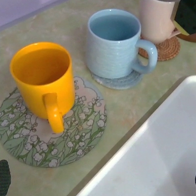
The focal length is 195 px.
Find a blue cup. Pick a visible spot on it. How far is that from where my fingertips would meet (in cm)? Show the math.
Where the fingertips would meet: at (102, 158), depth ~ 9.5 cm
Blue cup: at (111, 41), depth ~ 30.0 cm
Forward = object depth - fingertip depth = 30.0 - 9.5 = 20.5 cm
Right of the fingertips ~ 1.8 cm
Down from the fingertips ~ -11.6 cm
Total distance = sqrt(forward**2 + right**2 + down**2) = sqrt(20.5**2 + 1.8**2 + (-11.6)**2) = 23.6 cm
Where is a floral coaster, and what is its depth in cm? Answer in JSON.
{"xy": [75, 138], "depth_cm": 30.5}
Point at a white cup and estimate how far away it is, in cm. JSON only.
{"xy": [156, 9], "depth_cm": 31.5}
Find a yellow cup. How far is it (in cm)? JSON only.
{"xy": [43, 78], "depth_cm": 33.1}
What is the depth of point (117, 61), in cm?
33.0
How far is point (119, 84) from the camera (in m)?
0.364
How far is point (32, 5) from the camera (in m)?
0.504
